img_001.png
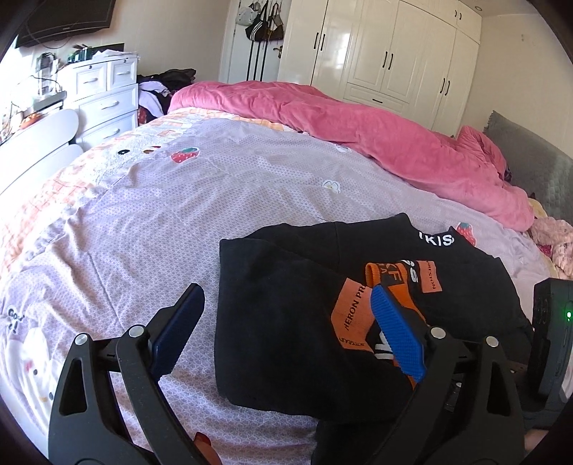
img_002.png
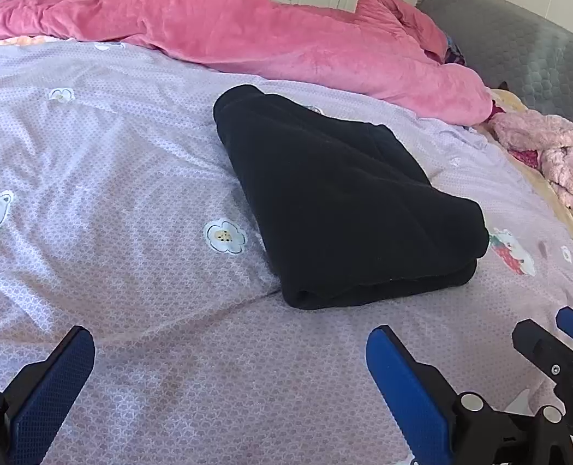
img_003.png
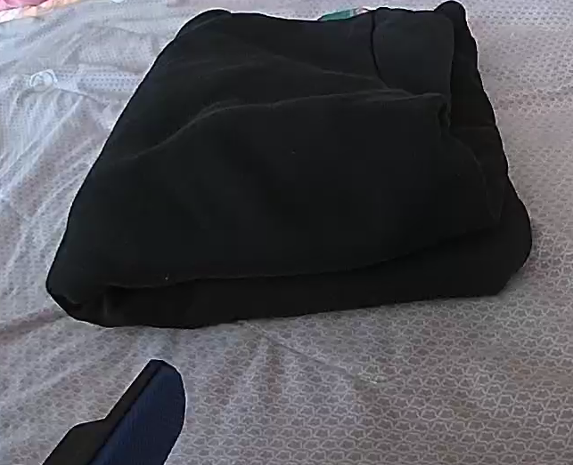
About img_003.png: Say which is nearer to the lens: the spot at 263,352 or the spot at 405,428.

The spot at 405,428 is closer to the camera.

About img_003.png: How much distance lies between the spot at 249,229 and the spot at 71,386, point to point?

They're about 0.111 m apart.

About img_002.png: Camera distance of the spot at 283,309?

Depth: 0.218 m.

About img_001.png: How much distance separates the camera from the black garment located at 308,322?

Looks like 0.141 m.

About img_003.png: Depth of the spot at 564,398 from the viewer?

It's 0.156 m away.

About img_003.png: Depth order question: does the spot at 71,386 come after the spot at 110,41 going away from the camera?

Nope

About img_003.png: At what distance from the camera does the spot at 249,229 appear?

It's about 0.200 m away.

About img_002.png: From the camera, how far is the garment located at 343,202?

About 0.225 m.

